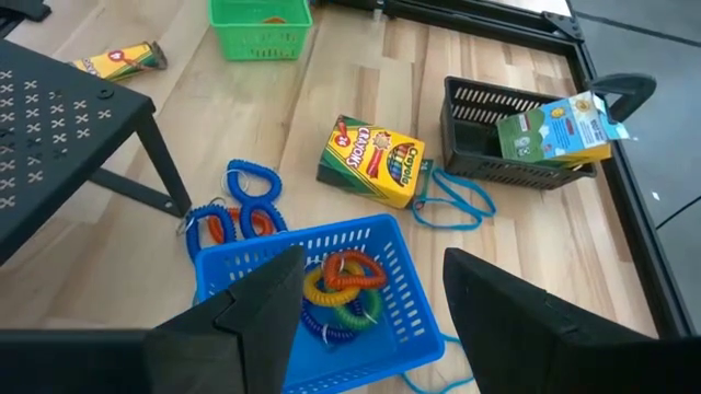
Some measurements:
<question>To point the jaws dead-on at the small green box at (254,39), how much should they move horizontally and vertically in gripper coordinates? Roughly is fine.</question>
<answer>left 119 mm, then up 85 mm</answer>
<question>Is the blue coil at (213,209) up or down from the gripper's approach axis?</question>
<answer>down</answer>
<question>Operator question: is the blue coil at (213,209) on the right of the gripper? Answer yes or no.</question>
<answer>no</answer>
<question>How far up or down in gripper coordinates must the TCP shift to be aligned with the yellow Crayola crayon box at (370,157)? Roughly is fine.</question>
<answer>down 30 mm</answer>
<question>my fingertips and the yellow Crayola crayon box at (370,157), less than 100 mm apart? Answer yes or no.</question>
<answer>no</answer>
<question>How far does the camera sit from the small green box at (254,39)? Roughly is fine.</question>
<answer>about 410 mm</answer>
